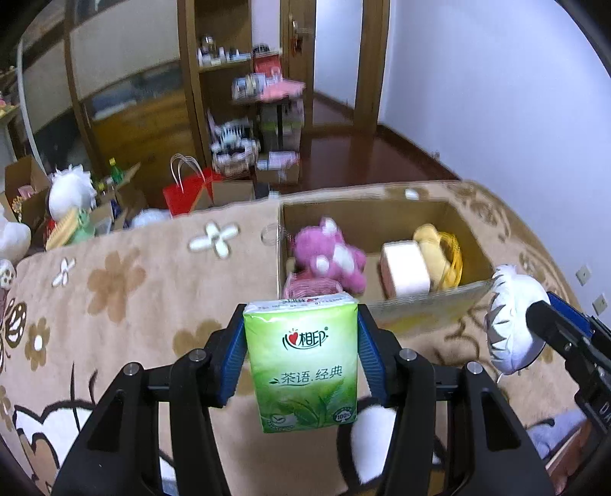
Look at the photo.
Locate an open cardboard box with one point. [467, 235]
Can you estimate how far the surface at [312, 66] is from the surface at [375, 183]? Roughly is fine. 1.07 m
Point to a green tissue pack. [302, 363]
